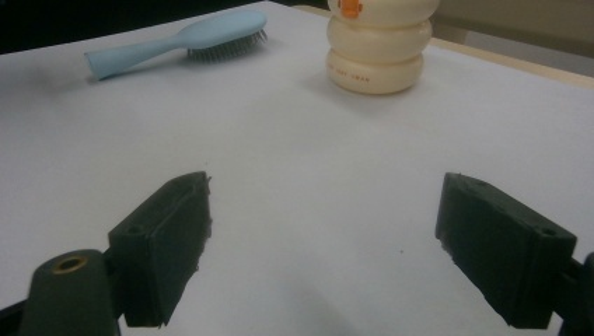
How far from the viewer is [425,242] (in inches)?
7.00

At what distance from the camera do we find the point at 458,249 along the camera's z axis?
8.7cm

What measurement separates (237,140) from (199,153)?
3.3 cm

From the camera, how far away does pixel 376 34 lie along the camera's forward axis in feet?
0.90

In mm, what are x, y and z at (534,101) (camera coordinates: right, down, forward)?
(238, -66, 302)

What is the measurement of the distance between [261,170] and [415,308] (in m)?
0.14

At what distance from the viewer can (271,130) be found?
10.64 inches

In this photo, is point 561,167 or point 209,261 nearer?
point 209,261

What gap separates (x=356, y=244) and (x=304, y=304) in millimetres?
47

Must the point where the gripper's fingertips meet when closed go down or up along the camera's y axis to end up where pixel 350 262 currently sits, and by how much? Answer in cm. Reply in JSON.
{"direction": "down", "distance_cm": 4.6}

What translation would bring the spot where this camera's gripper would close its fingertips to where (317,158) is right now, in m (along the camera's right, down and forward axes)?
(0.007, -0.014, 0.127)

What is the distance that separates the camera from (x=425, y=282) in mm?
159

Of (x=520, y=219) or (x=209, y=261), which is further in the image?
(x=209, y=261)

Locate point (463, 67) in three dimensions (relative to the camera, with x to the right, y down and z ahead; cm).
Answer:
(20.1, -12.1, 36.5)

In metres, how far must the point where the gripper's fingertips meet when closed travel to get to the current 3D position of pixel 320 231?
0.08

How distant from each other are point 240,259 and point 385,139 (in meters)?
0.16

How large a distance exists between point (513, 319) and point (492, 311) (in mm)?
94

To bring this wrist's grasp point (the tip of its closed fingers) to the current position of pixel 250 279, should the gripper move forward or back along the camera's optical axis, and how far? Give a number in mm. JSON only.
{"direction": "forward", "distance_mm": 50}

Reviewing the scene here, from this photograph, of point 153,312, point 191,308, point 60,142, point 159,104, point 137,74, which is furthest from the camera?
point 137,74

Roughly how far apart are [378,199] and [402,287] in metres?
0.06

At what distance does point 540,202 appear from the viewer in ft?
0.66

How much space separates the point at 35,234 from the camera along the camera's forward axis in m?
0.19

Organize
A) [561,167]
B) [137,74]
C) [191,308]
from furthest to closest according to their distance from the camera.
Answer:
[137,74]
[561,167]
[191,308]

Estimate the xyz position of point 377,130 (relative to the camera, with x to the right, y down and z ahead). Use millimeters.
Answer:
(71, -32, 268)

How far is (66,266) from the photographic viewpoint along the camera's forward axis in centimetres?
6.1

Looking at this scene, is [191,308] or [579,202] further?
[579,202]

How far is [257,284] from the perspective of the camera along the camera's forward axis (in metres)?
0.16
